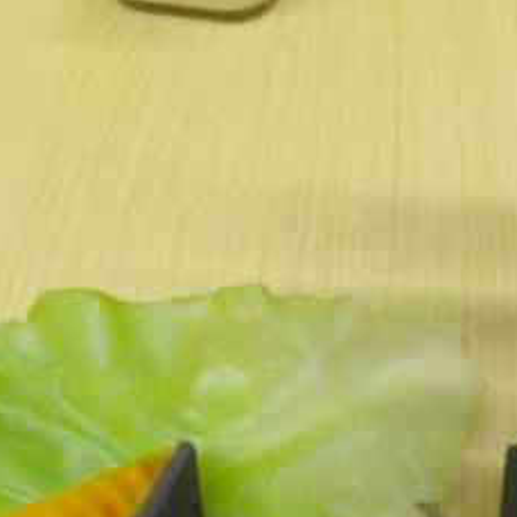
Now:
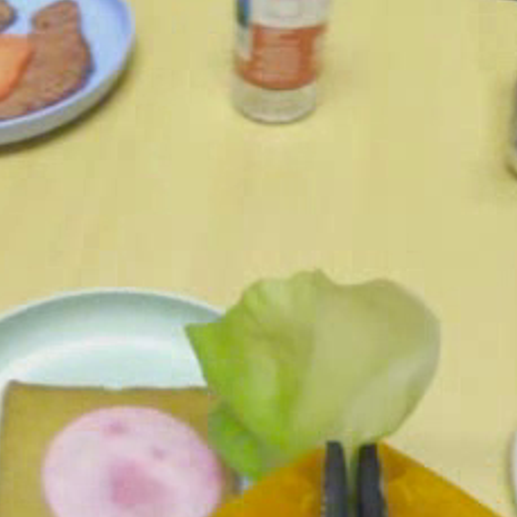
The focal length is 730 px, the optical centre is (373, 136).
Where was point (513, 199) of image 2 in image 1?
[107, 32]
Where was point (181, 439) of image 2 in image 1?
out of view
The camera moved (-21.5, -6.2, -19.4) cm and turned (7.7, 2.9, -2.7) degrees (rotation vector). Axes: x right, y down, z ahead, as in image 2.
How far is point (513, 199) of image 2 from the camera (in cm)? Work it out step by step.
Match in image 1: (107, 32)
Lens distortion: too large to triangulate
Depth ≈ 46.6 cm
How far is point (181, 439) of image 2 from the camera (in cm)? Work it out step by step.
Match in image 1: out of view, so can't triangulate
Depth ≈ 28.2 cm
